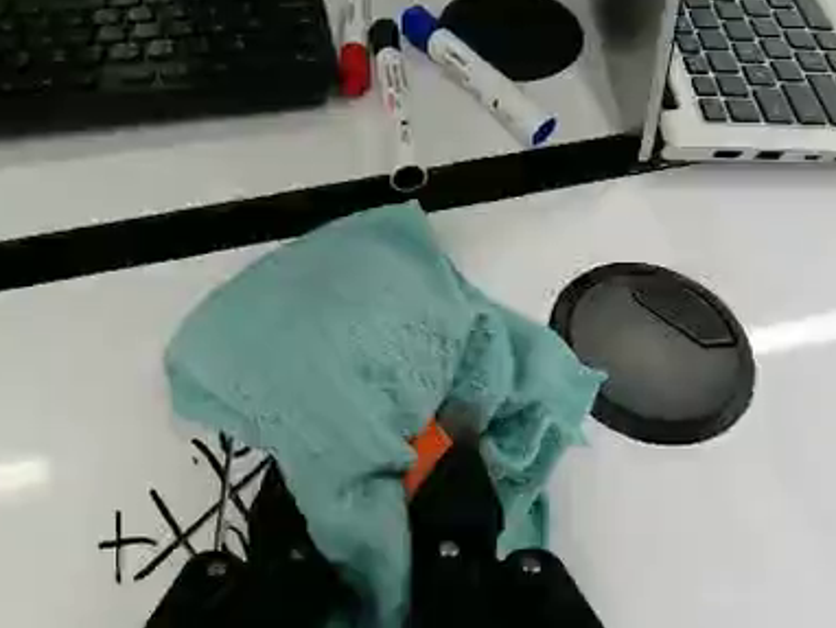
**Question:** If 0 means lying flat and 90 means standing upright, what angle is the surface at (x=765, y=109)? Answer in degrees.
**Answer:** 4

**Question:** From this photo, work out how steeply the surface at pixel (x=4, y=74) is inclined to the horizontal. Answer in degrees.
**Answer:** 4

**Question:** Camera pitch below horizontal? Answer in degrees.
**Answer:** 61

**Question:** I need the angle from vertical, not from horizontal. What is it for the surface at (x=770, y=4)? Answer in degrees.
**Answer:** 89

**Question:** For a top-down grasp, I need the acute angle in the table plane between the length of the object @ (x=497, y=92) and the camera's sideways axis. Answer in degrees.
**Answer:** 51

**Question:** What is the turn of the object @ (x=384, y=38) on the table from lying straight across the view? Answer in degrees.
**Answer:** 82

